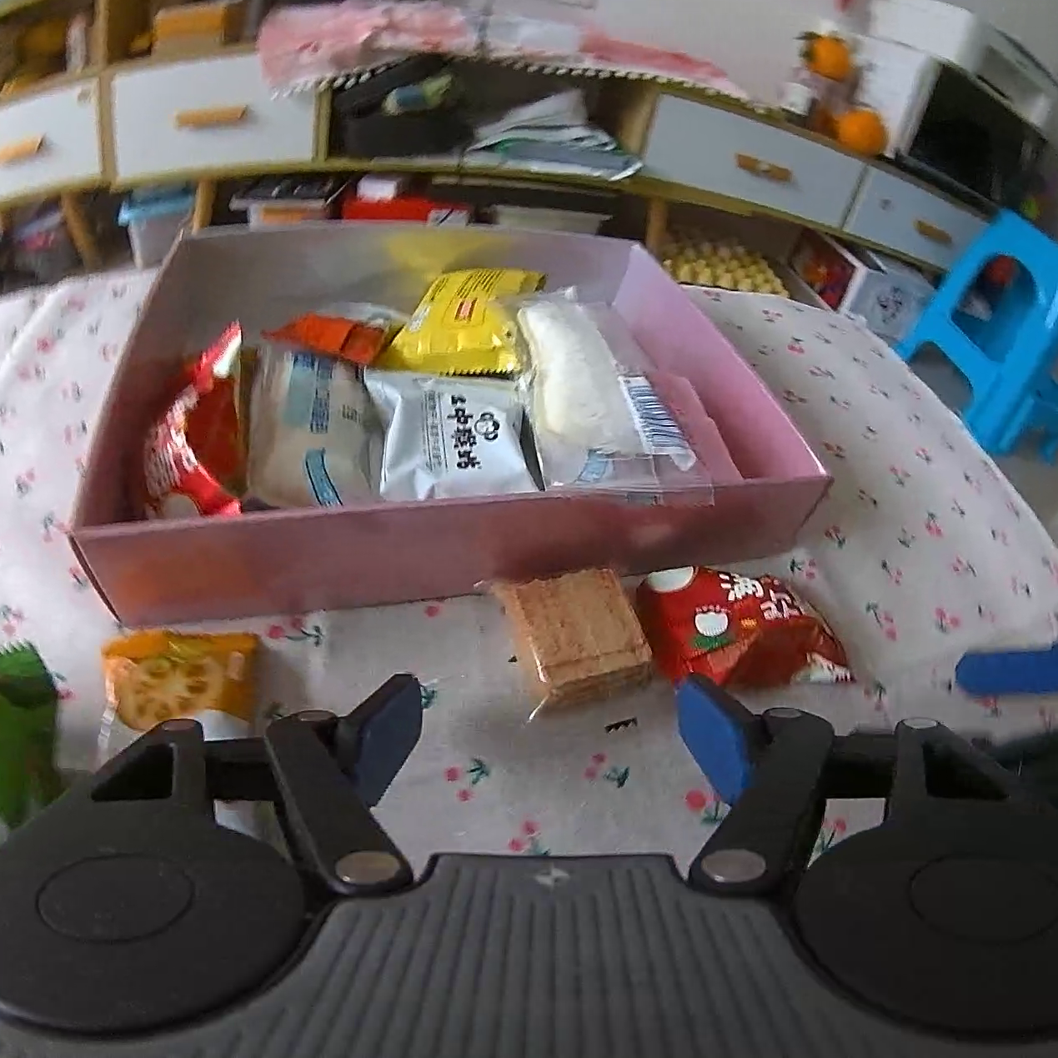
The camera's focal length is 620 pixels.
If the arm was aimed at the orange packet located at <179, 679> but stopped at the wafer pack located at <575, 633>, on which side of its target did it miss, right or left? Right
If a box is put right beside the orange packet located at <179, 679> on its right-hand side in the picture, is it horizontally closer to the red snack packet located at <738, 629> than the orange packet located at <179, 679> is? Yes
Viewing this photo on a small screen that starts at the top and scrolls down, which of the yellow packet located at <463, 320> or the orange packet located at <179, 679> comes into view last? The orange packet
